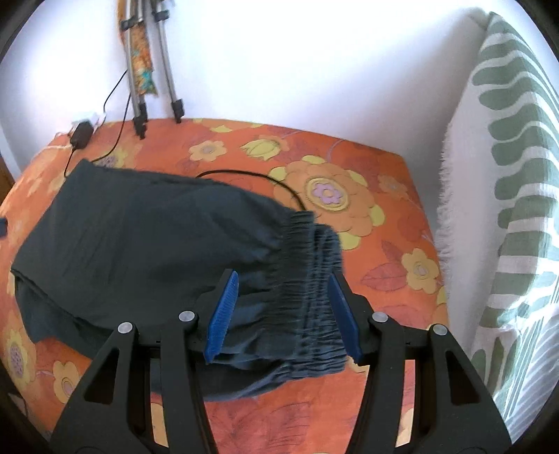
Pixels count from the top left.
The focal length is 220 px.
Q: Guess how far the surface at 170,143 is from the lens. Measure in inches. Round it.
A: 14
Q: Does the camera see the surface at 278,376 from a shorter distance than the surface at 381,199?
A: yes
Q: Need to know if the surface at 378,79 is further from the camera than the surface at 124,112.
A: no
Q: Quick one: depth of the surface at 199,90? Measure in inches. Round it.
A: 14
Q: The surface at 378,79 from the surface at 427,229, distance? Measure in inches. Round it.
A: 11
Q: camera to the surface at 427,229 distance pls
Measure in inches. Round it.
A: 12
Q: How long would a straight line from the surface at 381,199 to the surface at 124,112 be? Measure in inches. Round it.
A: 24
